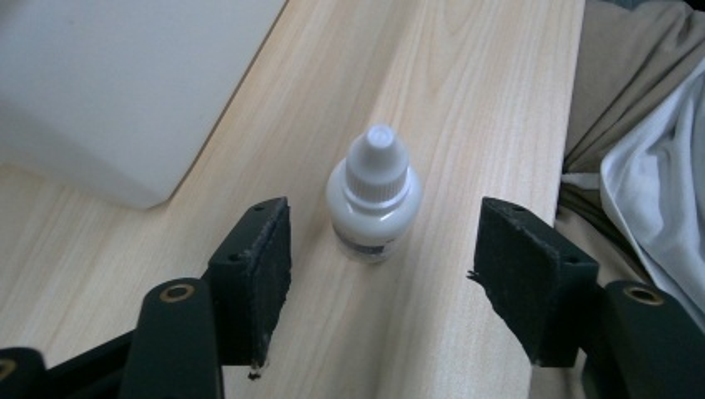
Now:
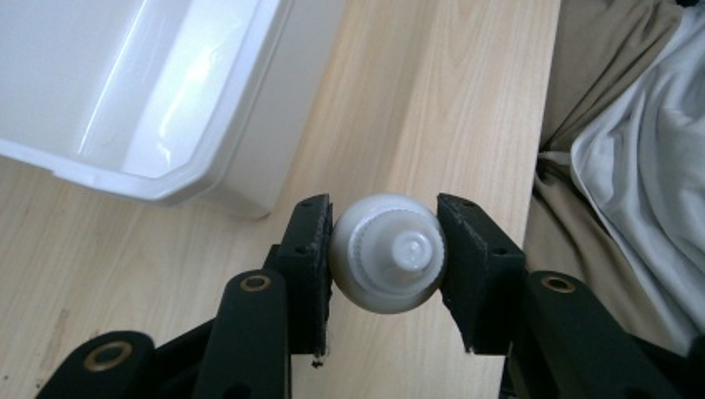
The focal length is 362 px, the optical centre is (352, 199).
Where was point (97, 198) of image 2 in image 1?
out of view
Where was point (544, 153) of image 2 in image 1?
[561, 176]
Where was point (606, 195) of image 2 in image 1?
[652, 227]
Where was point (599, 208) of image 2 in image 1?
[639, 245]
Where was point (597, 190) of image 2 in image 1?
[640, 220]
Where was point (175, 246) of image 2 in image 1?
[14, 245]
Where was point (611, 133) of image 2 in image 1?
[651, 150]
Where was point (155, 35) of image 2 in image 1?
out of view
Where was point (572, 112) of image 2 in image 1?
[595, 128]
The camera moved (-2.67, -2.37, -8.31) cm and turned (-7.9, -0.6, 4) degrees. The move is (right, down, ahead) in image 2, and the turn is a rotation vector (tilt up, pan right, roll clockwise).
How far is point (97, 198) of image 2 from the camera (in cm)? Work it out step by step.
Same point in image 1: out of view, so can't triangulate
Depth by eye ≈ 25.6 cm
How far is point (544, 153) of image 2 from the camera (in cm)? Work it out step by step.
Same point in image 1: (561, 176)
Lens distortion: small
Without the rotation = (561, 176) rotated by (7.9, 0.6, -4) degrees = (567, 110)
Shift in y = 110 − 153 = -43 px
Pixels from centre = 110 − 199 = -89 px
Depth = (focal length × move down − pixels from centre × move ahead) ÷ shift = (362 × (-2.37) − (-89) × (-8.31)) ÷ (-43) = (-857.94 − 739.59) ÷ (-43) = -1597.53 ÷ (-43) = 37.2 cm
